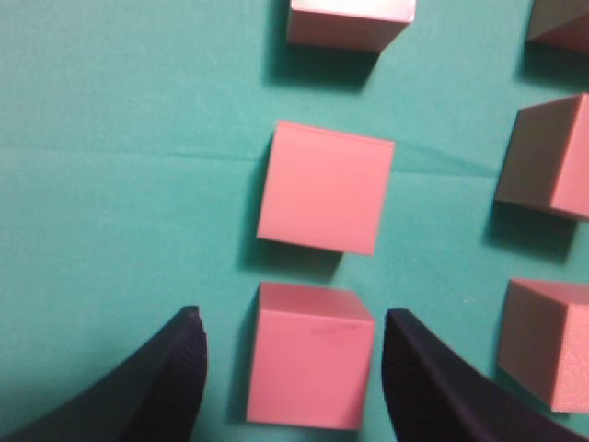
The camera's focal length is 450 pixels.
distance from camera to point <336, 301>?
I'd say 13.1 cm.
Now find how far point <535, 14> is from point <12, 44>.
approx 15.8 cm
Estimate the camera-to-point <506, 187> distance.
About 14.1 cm from the camera.
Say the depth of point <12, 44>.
Point <12, 44> sits about 13.4 cm away.
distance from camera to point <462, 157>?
I'd say 14.5 cm.
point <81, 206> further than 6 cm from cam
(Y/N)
Y
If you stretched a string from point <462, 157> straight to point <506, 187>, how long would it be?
Roughly 1.6 cm.
